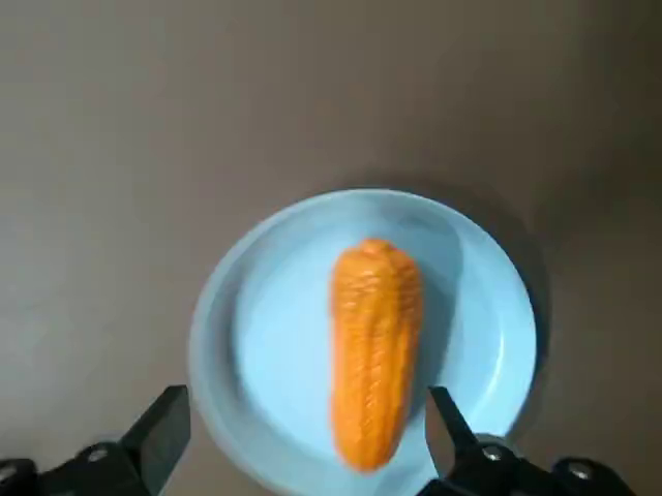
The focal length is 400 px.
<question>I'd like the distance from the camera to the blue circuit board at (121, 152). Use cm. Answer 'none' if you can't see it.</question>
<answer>none</answer>
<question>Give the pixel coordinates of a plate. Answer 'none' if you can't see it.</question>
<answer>(486, 320)</answer>
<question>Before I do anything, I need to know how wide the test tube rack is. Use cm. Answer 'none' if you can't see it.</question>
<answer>none</answer>
